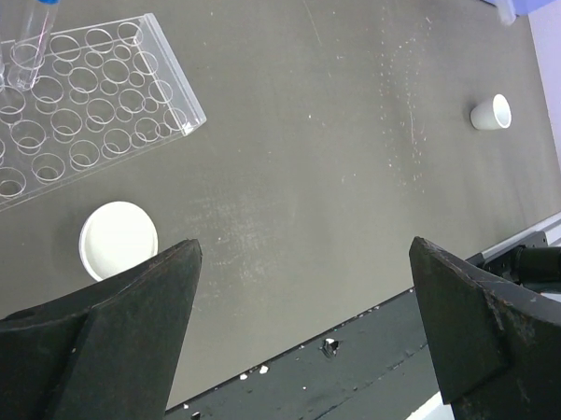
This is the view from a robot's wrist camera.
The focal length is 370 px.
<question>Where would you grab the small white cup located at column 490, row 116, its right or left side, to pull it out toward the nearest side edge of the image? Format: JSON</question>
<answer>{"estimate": "right"}</answer>
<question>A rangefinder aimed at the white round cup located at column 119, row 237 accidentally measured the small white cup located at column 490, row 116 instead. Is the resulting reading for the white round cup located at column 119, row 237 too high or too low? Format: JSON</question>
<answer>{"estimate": "too high"}</answer>
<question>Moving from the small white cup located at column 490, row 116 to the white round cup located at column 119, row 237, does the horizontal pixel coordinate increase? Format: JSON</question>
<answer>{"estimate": "no"}</answer>
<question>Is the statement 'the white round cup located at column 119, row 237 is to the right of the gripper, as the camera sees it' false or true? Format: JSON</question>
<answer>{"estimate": "false"}</answer>
